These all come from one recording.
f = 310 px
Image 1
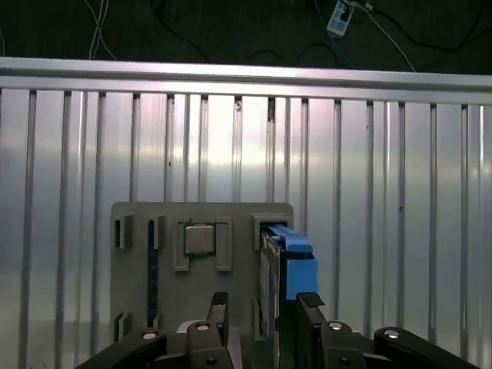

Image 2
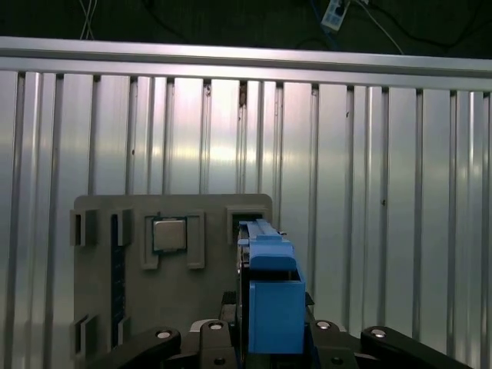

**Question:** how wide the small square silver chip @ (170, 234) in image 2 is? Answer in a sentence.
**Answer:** Side to side, the width of the small square silver chip @ (170, 234) in image 2 is about 3 cm.

